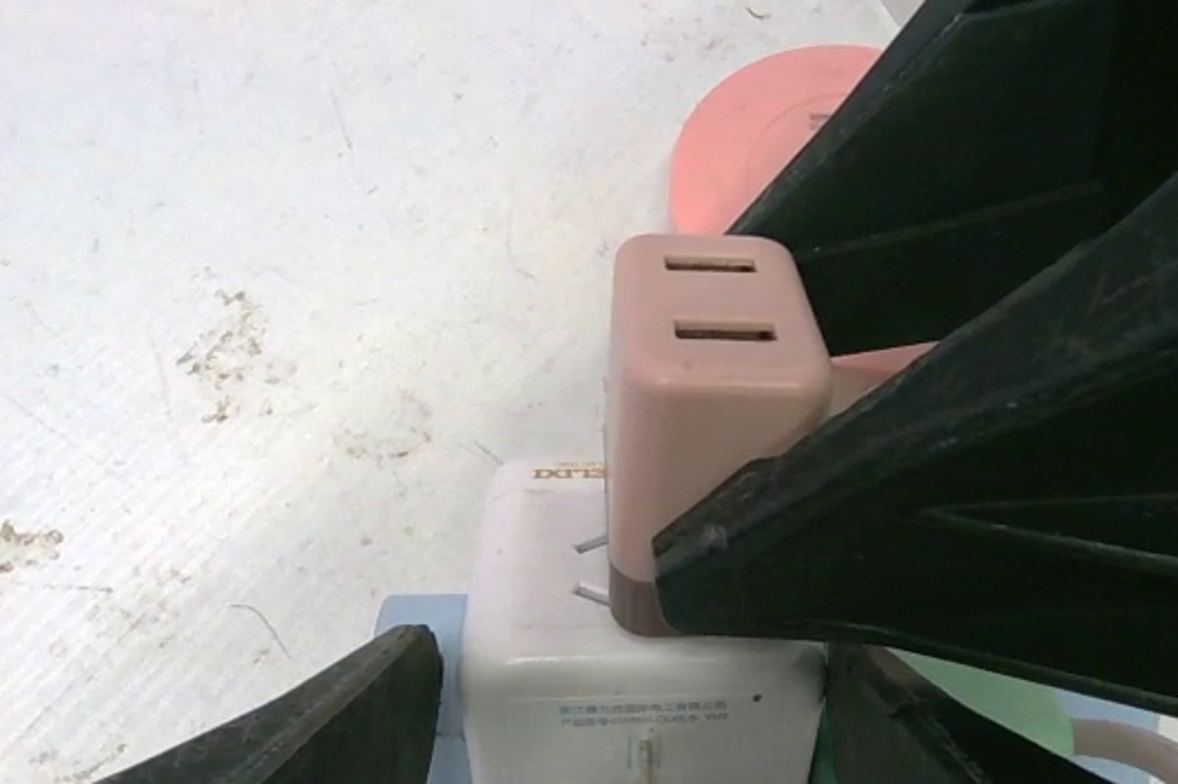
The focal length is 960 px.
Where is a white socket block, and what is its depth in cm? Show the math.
Location: (572, 685)
Edges: (461, 667), (822, 667)
Size in the image = 822 - 461 = 361 px
Physical size ≈ 5.2 cm
Distance = focal length × physical size / size in the image = 960 × 5.2 / 361 = 13.8 cm
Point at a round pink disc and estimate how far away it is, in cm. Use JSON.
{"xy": [760, 114], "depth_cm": 24.6}
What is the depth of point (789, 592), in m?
0.116
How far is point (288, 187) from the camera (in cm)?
26.5
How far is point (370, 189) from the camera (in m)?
0.266
